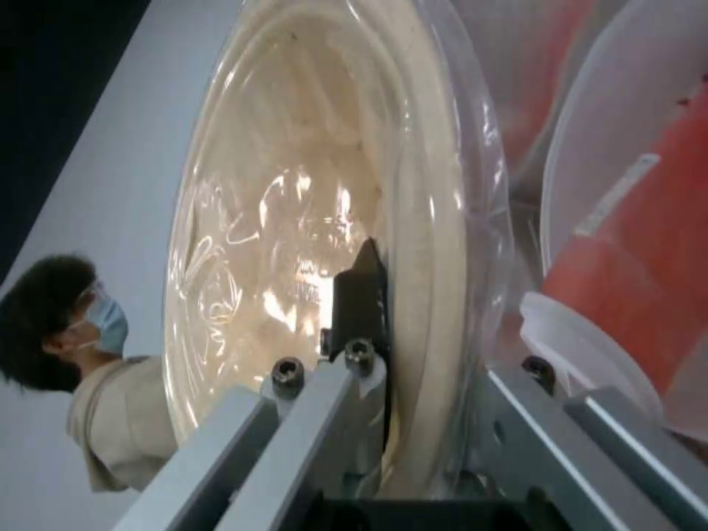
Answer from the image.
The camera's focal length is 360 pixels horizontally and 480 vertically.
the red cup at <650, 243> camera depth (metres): 0.21
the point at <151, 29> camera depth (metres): 3.82
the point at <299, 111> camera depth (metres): 0.17
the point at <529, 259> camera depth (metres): 0.34
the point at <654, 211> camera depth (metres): 0.21
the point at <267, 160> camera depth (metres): 0.19
